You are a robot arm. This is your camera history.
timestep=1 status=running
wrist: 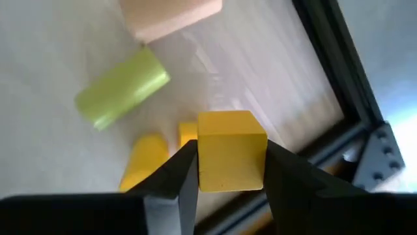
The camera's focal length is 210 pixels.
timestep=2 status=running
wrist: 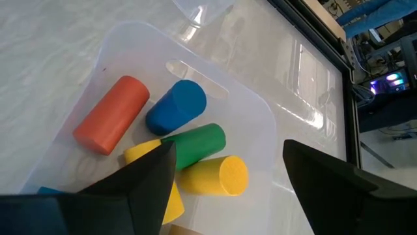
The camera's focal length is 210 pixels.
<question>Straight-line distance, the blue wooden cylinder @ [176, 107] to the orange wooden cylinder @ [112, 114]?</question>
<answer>approximately 4.8 cm</answer>
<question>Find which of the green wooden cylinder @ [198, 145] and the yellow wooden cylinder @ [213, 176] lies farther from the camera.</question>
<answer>the green wooden cylinder</answer>
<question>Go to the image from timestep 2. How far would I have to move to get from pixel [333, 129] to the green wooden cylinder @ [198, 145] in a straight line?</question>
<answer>approximately 32.1 cm</answer>
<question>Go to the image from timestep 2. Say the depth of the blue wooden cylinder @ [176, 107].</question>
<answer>approximately 15.1 cm</answer>
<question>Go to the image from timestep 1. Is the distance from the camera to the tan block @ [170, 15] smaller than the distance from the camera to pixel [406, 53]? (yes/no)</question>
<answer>yes</answer>
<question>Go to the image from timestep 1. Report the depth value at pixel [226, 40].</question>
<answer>approximately 17.1 cm</answer>
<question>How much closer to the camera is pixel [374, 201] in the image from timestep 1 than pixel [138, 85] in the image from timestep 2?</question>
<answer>13.5 cm</answer>
